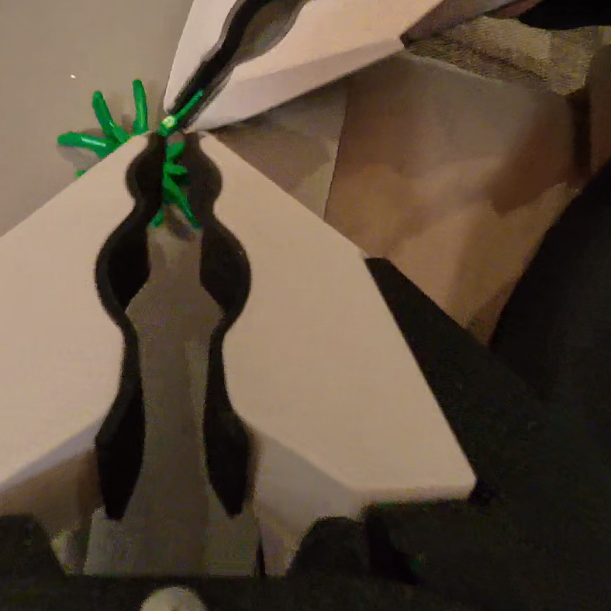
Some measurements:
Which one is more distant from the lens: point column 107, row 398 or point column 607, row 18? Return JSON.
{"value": "point column 607, row 18"}
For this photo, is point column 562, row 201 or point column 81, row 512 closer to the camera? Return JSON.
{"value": "point column 81, row 512"}
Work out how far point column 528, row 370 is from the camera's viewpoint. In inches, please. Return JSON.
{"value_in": 7.7}
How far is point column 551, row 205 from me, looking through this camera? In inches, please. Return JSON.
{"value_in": 11.0}
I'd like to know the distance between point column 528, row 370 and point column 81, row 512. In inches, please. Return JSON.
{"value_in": 5.8}
